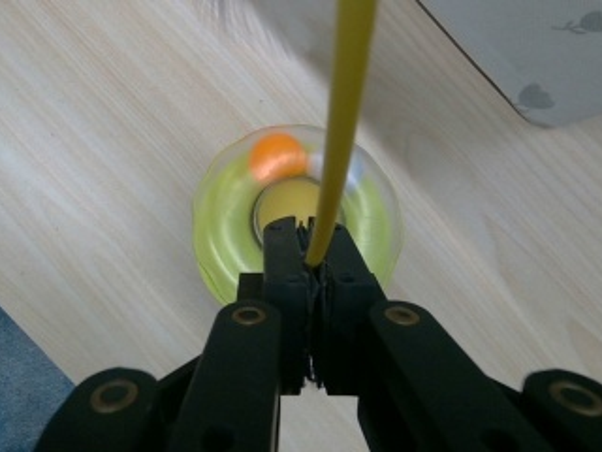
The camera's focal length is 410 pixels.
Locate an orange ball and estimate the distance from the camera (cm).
column 275, row 157, 16 cm
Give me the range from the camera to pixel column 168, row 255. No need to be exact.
Around 24 cm
